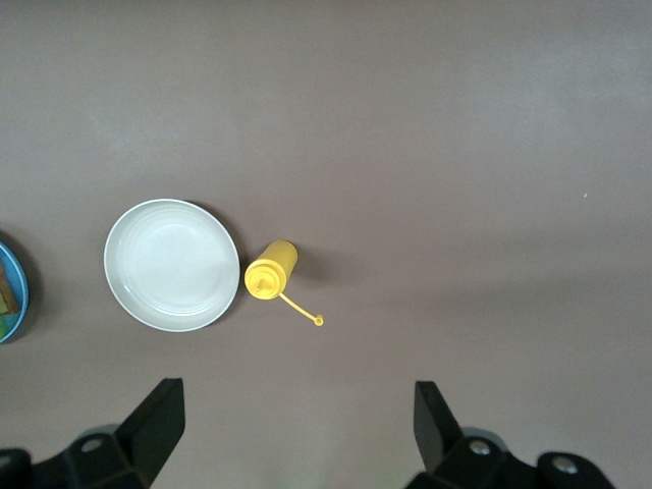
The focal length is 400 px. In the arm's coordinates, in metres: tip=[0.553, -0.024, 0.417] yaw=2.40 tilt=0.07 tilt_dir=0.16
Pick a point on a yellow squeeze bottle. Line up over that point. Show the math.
Yellow squeeze bottle: pixel (271, 271)
Going straight down, the gripper lands at: (329, 239)
Gap right in the picture ≈ -0.060 m
Gap up in the picture ≈ -0.012 m
Picture right, in the arm's axes = (cos(yaw), sin(yaw)) = (cos(2.40), sin(2.40)) = (-0.737, 0.675)
Picture up, in the arm's axes = (-sin(yaw), cos(yaw)) = (-0.675, -0.737)
Move = gap right * picture right + gap up * picture up = -0.060 * (-0.737, 0.675) + (-0.012) * (-0.675, -0.737) = (0.052, -0.032) m
Goal = tip + move = (0.553, -0.024) + (0.052, -0.032) = (0.605, -0.056) m
Distance to move = sqrt(0.052^2 + (-0.032)^2) = 0.061 m
Already lined up (within 0.02 m)? 0.061 >= 0.02, so no
